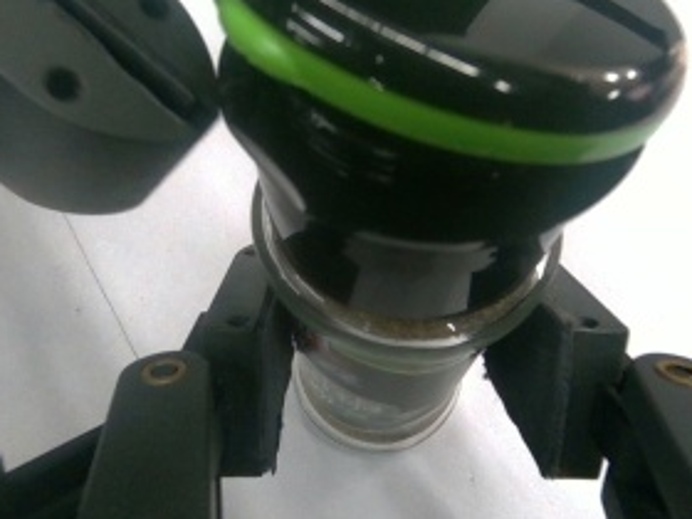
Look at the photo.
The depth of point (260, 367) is 0.07 m.
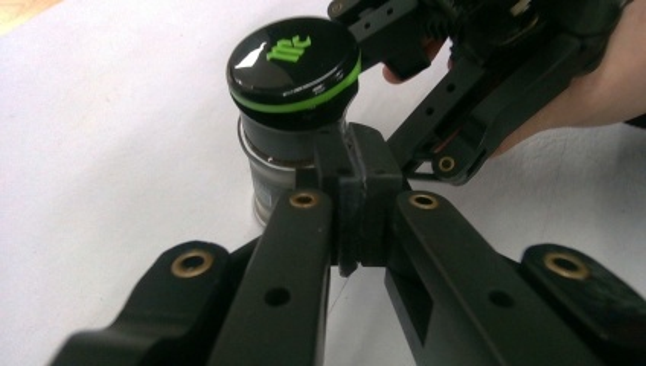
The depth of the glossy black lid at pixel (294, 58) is 0.10 m.
